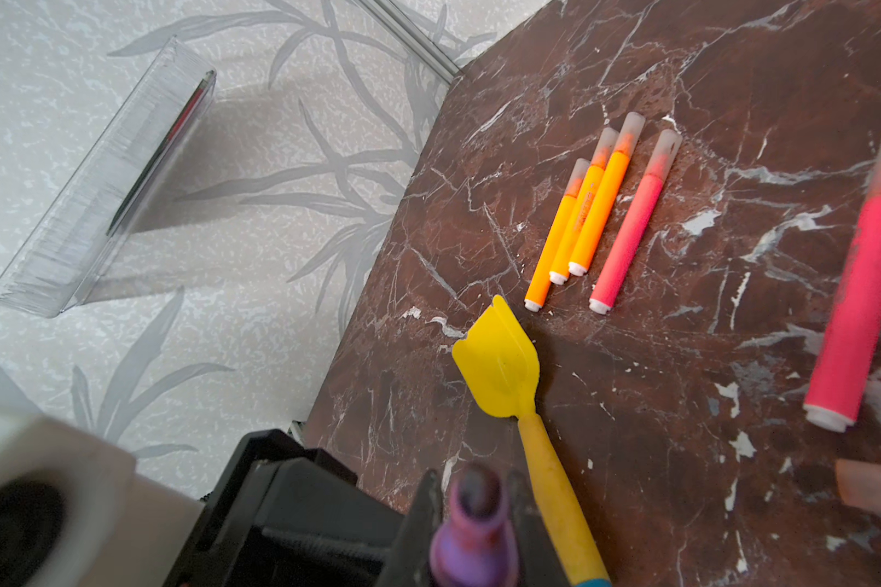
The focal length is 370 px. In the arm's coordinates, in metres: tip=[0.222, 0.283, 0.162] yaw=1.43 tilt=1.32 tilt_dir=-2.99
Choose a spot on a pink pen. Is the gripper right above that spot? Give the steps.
Pink pen: at (851, 335)
Where the gripper would land: (711, 543)
Offset right in the image ~ 0.087 m
Offset up in the image ~ 0.058 m
Image right, in the arm's axes = (cos(yaw), sin(yaw)) = (cos(1.43), sin(1.43)) = (0.140, 0.990)
Image up, in the arm's axes = (-sin(yaw), cos(yaw)) = (-0.990, 0.140)
Move = offset right * image right + offset up * image up = 0.087 * (0.140, 0.990) + 0.058 * (-0.990, 0.140) = (-0.045, 0.094) m
New position = tip + move = (0.222, 0.283) + (-0.045, 0.094) = (0.177, 0.377) m
Length of the move = sqrt((-0.045)**2 + 0.094**2) = 0.104 m
Lined up (within 0.02 m)? 0.104 >= 0.02, so no
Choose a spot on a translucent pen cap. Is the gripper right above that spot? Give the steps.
Translucent pen cap: at (669, 141)
Where the gripper would land: (711, 543)
Offset right in the image ~ 0.071 m (as if seen from straight overhead; perspective puts the point's pixel left of the landing spot)
Offset up in the image ~ 0.215 m
Image right, in the arm's axes = (cos(yaw), sin(yaw)) = (cos(1.43), sin(1.43)) = (0.140, 0.990)
Image up, in the arm's axes = (-sin(yaw), cos(yaw)) = (-0.990, 0.140)
Move = offset right * image right + offset up * image up = 0.071 * (0.140, 0.990) + 0.215 * (-0.990, 0.140) = (-0.203, 0.100) m
New position = tip + move = (0.222, 0.283) + (-0.203, 0.100) = (0.019, 0.383) m
Length of the move = sqrt((-0.203)**2 + 0.100**2) = 0.226 m
Lined up (within 0.02 m)? 0.226 >= 0.02, so no
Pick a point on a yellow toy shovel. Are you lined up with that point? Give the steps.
Yellow toy shovel: at (494, 356)
Where the gripper would land: (711, 543)
Offset right in the image ~ -0.115 m
Offset up in the image ~ 0.134 m
Image right, in the arm's axes = (cos(yaw), sin(yaw)) = (cos(1.43), sin(1.43)) = (0.140, 0.990)
Image up, in the arm's axes = (-sin(yaw), cos(yaw)) = (-0.990, 0.140)
Move = offset right * image right + offset up * image up = -0.115 * (0.140, 0.990) + 0.134 * (-0.990, 0.140) = (-0.149, -0.095) m
New position = tip + move = (0.222, 0.283) + (-0.149, -0.095) = (0.073, 0.188) m
Length of the move = sqrt((-0.149)**2 + (-0.095)**2) = 0.177 m
Lined up (within 0.02 m)? 0.177 >= 0.02, so no
